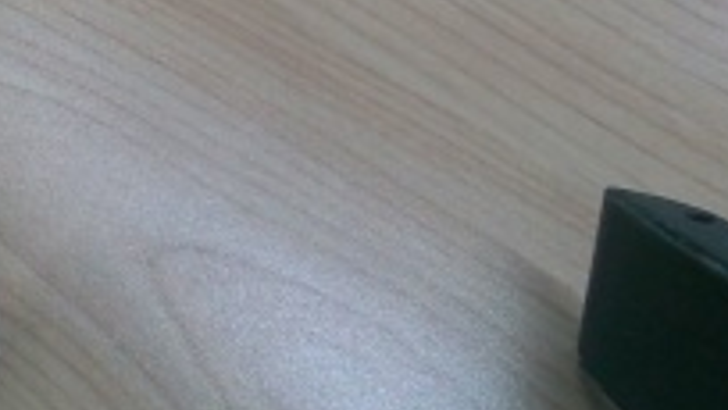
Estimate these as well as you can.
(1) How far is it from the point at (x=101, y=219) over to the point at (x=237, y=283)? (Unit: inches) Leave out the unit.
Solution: 0.9
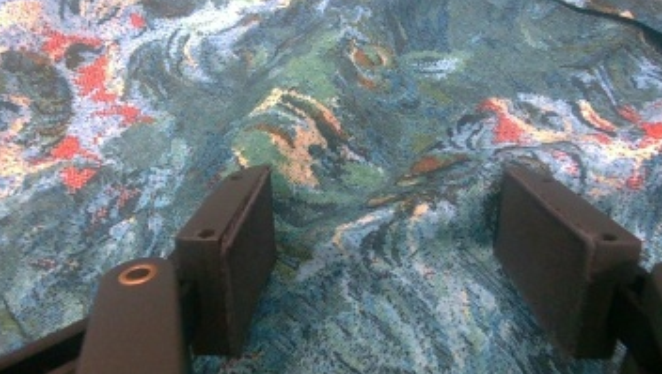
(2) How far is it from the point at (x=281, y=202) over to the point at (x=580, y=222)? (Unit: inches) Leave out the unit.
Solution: 2.5
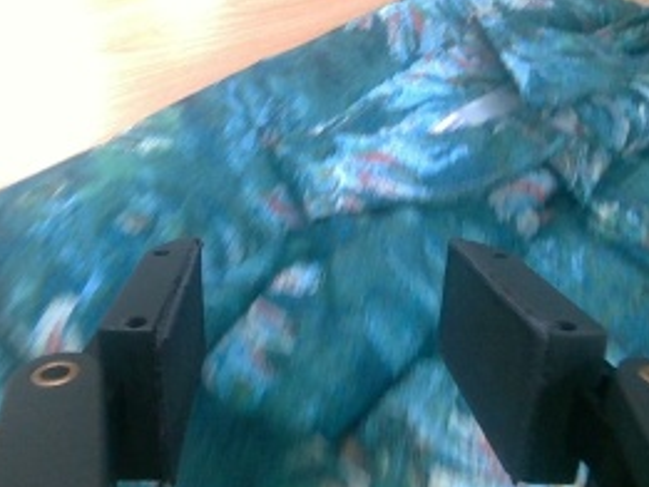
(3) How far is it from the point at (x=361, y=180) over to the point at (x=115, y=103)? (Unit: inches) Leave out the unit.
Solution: 4.8
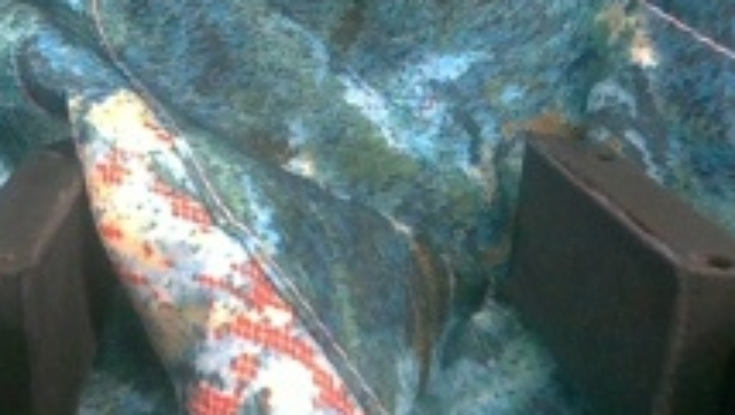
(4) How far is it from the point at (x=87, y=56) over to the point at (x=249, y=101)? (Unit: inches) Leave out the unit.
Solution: 1.0
